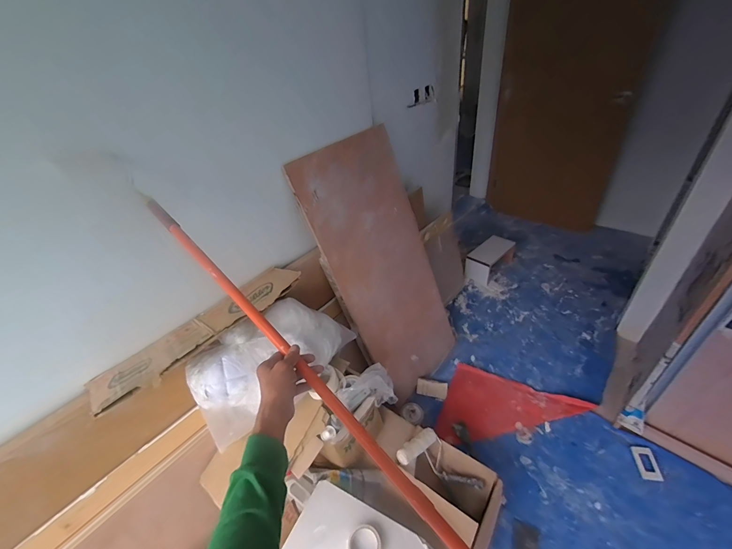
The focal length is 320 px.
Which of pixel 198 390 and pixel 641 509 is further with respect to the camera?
pixel 641 509

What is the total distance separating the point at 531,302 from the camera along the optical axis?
2105 millimetres

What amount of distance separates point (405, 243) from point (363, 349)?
548 mm

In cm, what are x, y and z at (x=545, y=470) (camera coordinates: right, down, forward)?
(77.0, 84.3, 137.4)

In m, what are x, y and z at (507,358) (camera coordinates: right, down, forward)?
(0.795, 0.472, 1.804)

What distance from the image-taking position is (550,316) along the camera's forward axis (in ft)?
6.65

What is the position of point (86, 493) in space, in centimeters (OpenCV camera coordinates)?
(-81.6, 63.9, 93.3)

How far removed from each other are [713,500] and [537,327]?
958mm

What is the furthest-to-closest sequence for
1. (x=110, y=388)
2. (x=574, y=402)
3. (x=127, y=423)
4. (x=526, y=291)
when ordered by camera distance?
(x=526, y=291) > (x=574, y=402) > (x=127, y=423) > (x=110, y=388)

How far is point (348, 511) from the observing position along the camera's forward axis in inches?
39.06

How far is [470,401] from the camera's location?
162.0 centimetres

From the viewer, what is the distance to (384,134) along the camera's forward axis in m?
1.38

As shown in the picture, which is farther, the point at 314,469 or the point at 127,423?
the point at 314,469

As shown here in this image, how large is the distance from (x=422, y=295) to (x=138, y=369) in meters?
1.25

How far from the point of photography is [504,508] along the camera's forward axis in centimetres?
126.6

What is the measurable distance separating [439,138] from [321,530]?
6.383 ft

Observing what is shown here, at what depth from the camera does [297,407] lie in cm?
106.1

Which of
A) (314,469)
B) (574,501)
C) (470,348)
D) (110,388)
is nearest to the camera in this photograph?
(110,388)

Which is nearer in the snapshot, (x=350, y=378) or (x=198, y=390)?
(x=198, y=390)

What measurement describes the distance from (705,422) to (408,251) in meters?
1.34

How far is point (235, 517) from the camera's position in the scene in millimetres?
344

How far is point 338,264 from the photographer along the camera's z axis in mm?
1333

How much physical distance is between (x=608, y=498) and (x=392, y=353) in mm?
1034
